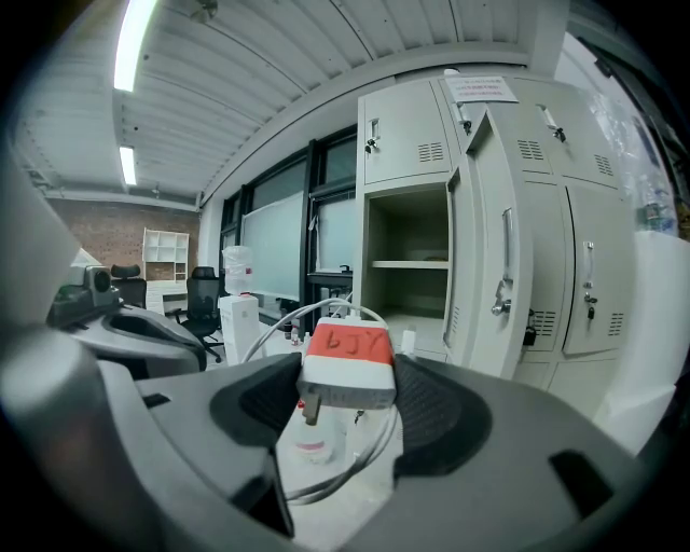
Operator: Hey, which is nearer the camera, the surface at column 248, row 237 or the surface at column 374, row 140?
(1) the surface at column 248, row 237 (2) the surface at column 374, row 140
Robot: (2) the surface at column 374, row 140
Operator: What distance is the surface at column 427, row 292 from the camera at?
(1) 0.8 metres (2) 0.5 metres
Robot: (1) 0.8 metres
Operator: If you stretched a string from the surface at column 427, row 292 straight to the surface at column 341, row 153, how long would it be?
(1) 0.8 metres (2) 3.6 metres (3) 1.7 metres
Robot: (3) 1.7 metres
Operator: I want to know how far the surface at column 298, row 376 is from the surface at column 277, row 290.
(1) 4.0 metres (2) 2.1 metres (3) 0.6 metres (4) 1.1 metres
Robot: (2) 2.1 metres
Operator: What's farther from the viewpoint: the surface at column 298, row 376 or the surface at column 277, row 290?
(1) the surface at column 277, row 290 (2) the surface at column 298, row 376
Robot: (1) the surface at column 277, row 290
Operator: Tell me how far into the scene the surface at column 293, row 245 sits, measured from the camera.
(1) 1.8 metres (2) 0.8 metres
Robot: (1) 1.8 metres
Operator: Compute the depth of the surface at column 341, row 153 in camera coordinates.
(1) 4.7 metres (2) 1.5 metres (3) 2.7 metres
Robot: (2) 1.5 metres
